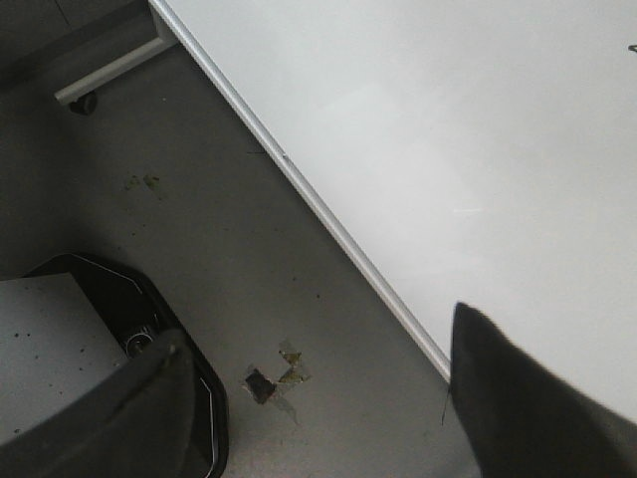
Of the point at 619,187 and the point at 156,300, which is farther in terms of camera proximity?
the point at 156,300

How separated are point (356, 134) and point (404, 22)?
9.6 centimetres

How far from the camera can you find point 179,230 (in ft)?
3.773

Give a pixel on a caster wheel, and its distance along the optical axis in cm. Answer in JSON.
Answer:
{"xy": [85, 100], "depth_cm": 120.5}

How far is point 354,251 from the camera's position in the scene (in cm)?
46.0

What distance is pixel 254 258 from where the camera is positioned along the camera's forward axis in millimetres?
1149

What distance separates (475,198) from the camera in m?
0.365

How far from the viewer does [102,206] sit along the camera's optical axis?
3.754 ft

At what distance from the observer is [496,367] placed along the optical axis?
90 millimetres

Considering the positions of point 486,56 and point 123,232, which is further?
point 123,232

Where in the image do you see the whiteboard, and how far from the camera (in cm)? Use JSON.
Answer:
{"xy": [448, 119], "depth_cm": 35.8}

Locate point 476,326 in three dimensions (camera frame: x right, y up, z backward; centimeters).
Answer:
(3.5, -2.1, -10.7)

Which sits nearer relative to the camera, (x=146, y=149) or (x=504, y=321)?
(x=504, y=321)

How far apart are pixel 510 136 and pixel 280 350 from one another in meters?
0.859

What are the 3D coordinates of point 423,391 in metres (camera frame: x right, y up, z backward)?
(0.242, -0.369, -1.106)

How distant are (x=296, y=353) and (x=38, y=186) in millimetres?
701

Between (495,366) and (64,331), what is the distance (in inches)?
30.79

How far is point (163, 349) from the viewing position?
98mm

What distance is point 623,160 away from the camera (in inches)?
11.72
